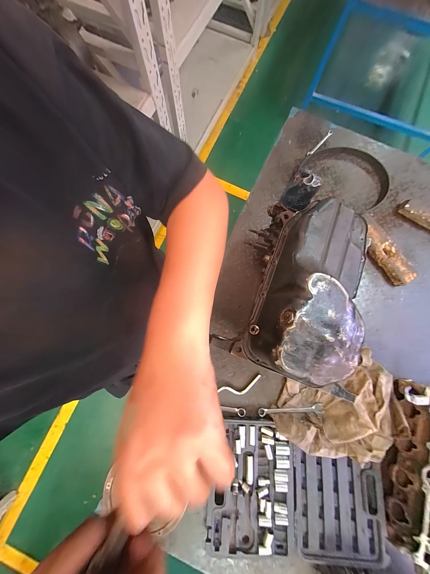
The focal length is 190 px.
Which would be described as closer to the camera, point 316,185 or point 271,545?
point 316,185

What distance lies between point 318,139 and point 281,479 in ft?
4.311

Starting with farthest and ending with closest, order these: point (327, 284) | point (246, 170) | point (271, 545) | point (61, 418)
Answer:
point (246, 170) > point (61, 418) > point (271, 545) > point (327, 284)

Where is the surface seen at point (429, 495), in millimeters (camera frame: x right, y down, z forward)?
(618, 600, 538)

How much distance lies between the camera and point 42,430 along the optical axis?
122.7 cm

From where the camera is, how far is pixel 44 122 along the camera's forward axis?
0.145 meters

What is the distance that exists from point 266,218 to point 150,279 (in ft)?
2.160

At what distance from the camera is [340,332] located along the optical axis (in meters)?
0.341

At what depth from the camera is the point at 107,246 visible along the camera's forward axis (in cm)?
23.8

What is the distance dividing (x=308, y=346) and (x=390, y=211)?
0.871 m

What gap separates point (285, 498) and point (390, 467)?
383mm

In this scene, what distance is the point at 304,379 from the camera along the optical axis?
33.8cm

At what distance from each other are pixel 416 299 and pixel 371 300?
17.7 centimetres

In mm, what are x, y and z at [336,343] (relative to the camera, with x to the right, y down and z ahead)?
(221, 103, 338)

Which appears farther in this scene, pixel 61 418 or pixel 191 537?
pixel 61 418

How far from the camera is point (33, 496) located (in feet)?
3.291

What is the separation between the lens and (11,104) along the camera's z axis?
0.131 metres

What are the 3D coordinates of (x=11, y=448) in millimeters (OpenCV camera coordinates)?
(-1279, 1014, 1171)

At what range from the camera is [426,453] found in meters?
0.578

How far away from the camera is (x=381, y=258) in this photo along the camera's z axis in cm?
74.3

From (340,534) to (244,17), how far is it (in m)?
3.396

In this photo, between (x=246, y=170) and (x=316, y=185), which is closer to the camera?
(x=316, y=185)

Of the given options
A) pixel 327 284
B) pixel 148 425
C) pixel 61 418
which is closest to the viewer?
pixel 148 425
